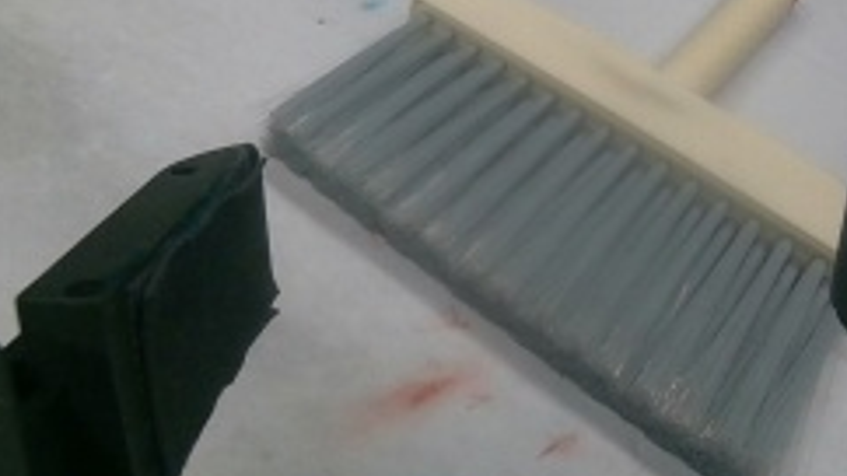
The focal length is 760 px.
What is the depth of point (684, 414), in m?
0.167
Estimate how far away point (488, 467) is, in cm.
15.8
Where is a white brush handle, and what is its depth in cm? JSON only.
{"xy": [747, 15], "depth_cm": 28.9}
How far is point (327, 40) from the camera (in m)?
0.248
